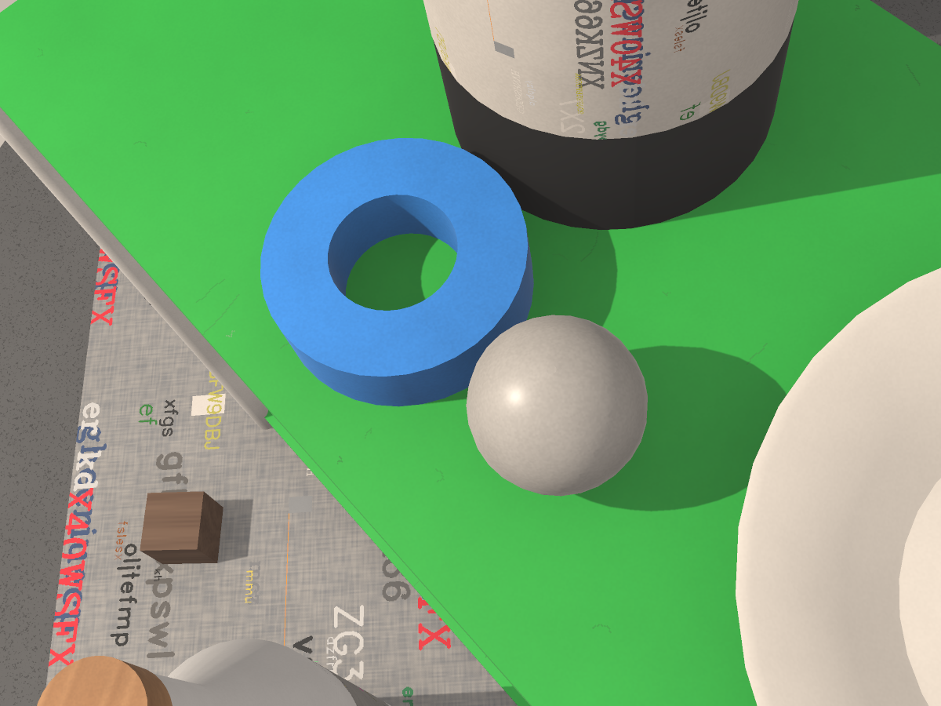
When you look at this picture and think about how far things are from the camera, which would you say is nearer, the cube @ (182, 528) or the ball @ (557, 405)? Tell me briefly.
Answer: the ball
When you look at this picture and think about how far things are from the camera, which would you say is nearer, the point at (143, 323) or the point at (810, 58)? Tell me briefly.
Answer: the point at (810, 58)
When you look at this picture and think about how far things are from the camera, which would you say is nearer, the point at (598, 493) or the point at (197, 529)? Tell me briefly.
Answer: the point at (598, 493)
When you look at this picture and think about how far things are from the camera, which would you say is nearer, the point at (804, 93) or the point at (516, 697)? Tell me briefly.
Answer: the point at (804, 93)
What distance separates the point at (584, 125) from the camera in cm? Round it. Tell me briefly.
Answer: It's 24 centimeters away.
